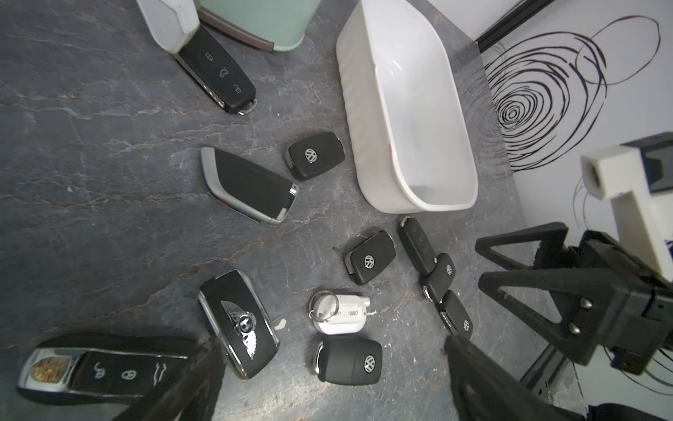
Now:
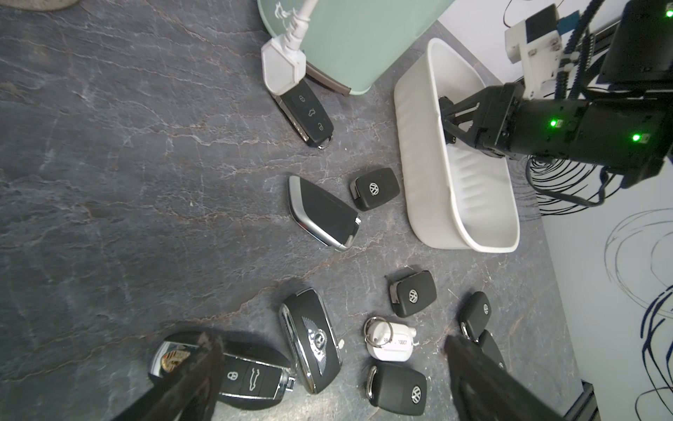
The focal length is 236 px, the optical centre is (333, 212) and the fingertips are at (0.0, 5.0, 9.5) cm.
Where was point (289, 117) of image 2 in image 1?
[197, 80]
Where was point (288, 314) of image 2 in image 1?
[204, 300]
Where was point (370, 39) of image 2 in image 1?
out of view
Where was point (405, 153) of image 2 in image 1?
[350, 114]
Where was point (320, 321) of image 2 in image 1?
[247, 303]
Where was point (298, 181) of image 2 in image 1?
[212, 153]
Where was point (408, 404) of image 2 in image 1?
[360, 374]
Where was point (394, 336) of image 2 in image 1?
[342, 308]
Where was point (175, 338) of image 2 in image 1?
[54, 342]
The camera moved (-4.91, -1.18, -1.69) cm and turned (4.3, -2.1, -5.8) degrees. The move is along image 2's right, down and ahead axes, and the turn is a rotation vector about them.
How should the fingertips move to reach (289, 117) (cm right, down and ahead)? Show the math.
In image 1: (197, 80)
Lens distortion: small
Without the rotation = (197, 80) rotated by (-4.3, 2.1, 5.8) degrees = (226, 93)
Parallax in x = 226 − 289 = -63 px
Pixels from centre = 226 − 333 = -107 px
Depth = (focal length × move right − pixels from centre × move ahead) / parallax = (236 × (-4.91) − (-107) × (-1.69)) / (-63) = (-1158.76 − 180.83) / (-63) = -1339.59 / (-63) = 21.3 cm
Right of the camera ≈ -4.0 cm
Down from the camera ≈ -8.1 cm
Offset = (right, down, depth) − fingertips = (-4.0, -8.1, 21.3) − (0.0, 5.0, 9.5) = (-4.0, -13.1, 11.8) cm
Would closing now pinch that exact spot? no
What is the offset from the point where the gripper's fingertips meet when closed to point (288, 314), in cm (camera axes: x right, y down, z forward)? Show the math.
In image 1: (204, 300)
Lens distortion: small
Without the rotation = (204, 300) rotated by (-4.3, 2.1, 5.8) degrees = (202, 305)
Parallax in x = 202 − 288 = -86 px
Pixels from centre = 202 − 333 = -131 px
Depth = (focal length × move right − pixels from centre × move ahead) / parallax = (236 × (-4.91) − (-131) × (-1.69)) / (-86) = (-1158.76 − 221.39) / (-86) = -1380.15 / (-86) = 16.0 cm
Right of the camera ≈ -3.1 cm
Down from the camera ≈ 6.5 cm
Offset = (right, down, depth) − fingertips = (-3.1, 6.5, 16.0) − (0.0, 5.0, 9.5) = (-3.1, 1.5, 6.5) cm
Would closing now pinch that exact spot? no
